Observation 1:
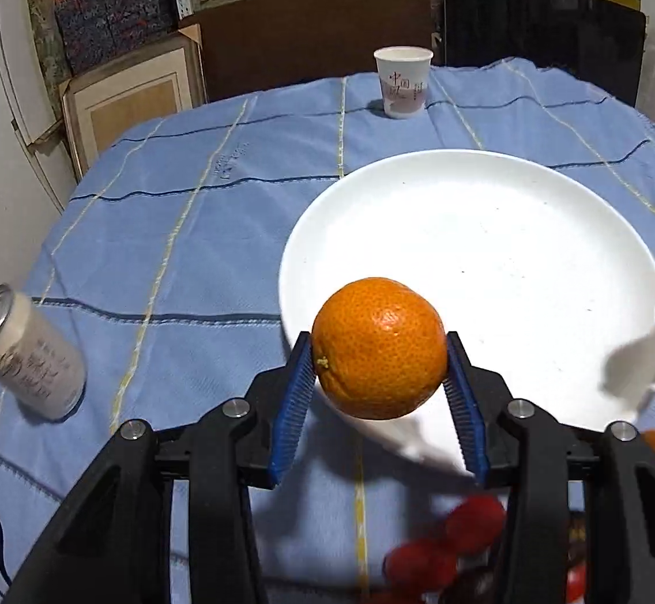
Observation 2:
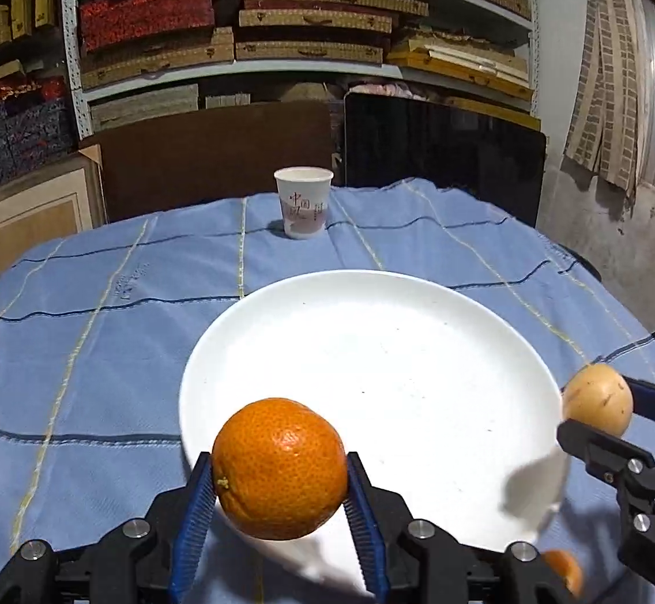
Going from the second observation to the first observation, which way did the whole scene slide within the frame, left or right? right
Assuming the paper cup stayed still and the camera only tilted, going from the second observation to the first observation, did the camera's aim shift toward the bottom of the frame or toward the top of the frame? toward the bottom of the frame
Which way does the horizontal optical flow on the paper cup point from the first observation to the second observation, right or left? left
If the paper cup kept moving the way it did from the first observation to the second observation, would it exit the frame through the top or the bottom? the bottom
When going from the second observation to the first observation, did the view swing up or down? down
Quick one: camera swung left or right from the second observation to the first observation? left
